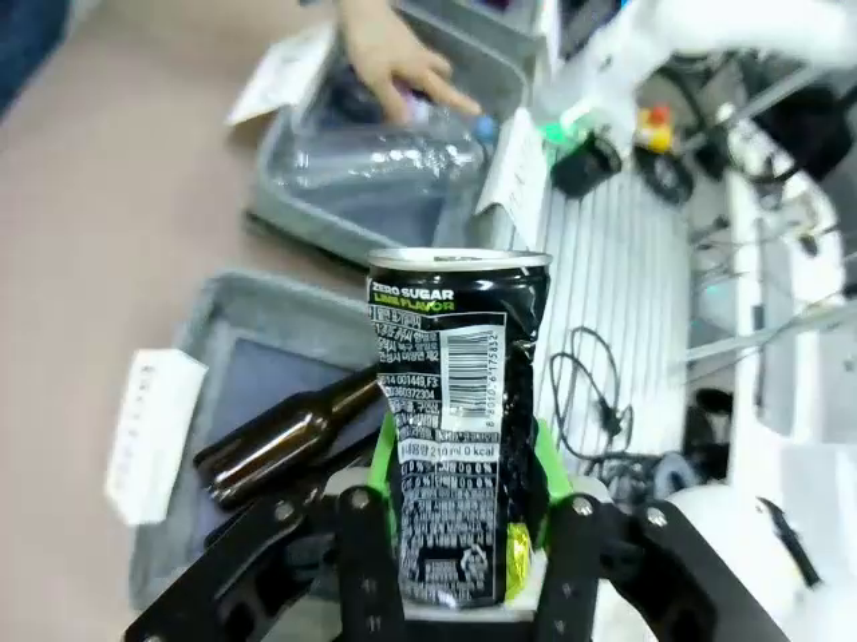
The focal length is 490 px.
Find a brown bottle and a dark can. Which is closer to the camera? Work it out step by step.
Brown bottle: at (292, 431), depth ~ 36.5 cm
Dark can: at (457, 313), depth ~ 11.6 cm
Comparison: 11.6 < 36.5
Answer: dark can
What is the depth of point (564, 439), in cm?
67.8
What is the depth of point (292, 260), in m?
0.458
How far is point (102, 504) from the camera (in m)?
0.345
